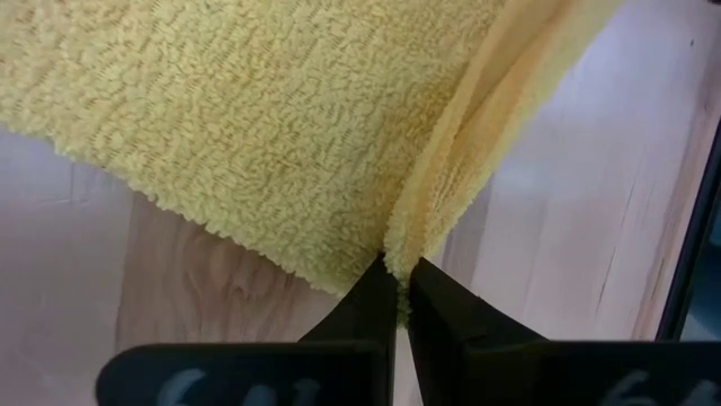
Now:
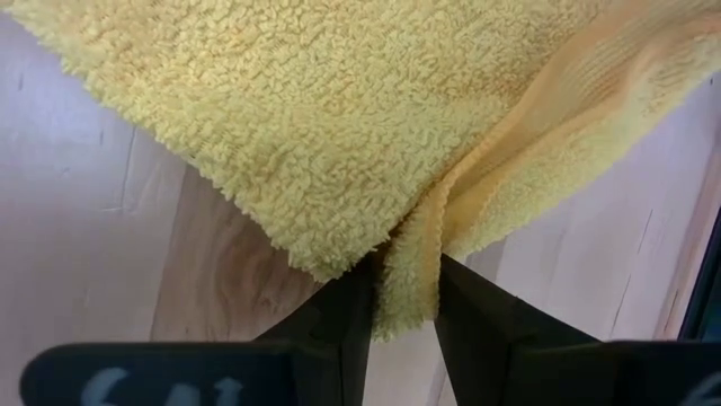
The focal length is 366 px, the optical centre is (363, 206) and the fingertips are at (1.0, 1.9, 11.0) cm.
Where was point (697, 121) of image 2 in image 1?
[680, 80]
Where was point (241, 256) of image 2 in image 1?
[207, 244]
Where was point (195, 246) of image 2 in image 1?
[156, 236]
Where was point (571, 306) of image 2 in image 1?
[554, 292]
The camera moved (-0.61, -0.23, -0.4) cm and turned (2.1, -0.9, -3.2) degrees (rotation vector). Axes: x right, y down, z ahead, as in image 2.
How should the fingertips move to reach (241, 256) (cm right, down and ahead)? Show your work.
Match in image 1: (207, 244)
Lens distortion: small
Without the rotation = (207, 244) rotated by (-2.1, 0.9, 3.2) degrees = (211, 249)
Disparity in x = 211 − 241 = -30 px
Pixels from centre = 211 − 363 = -152 px
Depth = (focal length × move right − pixels from centre × move ahead) / disparity = (366 × (-0.61) − (-152) × (-0.4)) / (-30) = (-223.26 − 60.8) / (-30) = -284.06 / (-30) = 9.5 cm
Right of the camera = (x − centre x) × depth / focal length = (241 − 363) × 9.5 / 366 = -3.2 cm
Down from the camera = (y − centre y) × depth / focal length = (256 − 206) × 9.5 / 366 = 1.3 cm
From the fingertips = (right, down, depth) − fingertips = (-3.2, 1.3, 9.5) − (1.0, 1.9, 11.0) = (-4.2, -0.6, -1.5) cm
If I closed now, would that point be between the fingertips? maybe
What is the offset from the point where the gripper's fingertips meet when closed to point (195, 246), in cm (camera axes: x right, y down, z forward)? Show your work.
Match in image 1: (156, 236)
Lens distortion: small
Without the rotation = (156, 236) rotated by (-2.1, 0.9, 3.2) degrees = (161, 238)
Disparity in x = 161 − 195 = -34 px
Pixels from centre = 161 − 363 = -202 px
Depth = (focal length × move right − pixels from centre × move ahead) / disparity = (366 × (-0.61) − (-202) × (-0.4)) / (-34) = (-223.26 − 80.8) / (-34) = -304.06 / (-34) = 8.9 cm
Right of the camera = (x − centre x) × depth / focal length = (195 − 363) × 8.9 / 366 = -4.1 cm
Down from the camera = (y − centre y) × depth / focal length = (246 − 206) × 8.9 / 366 = 1.0 cm
From the fingertips = (right, down, depth) − fingertips = (-4.1, 1.0, 8.9) − (1.0, 1.9, 11.0) = (-5.1, -0.9, -2.1) cm
If I closed now, would that point be between the fingertips? no
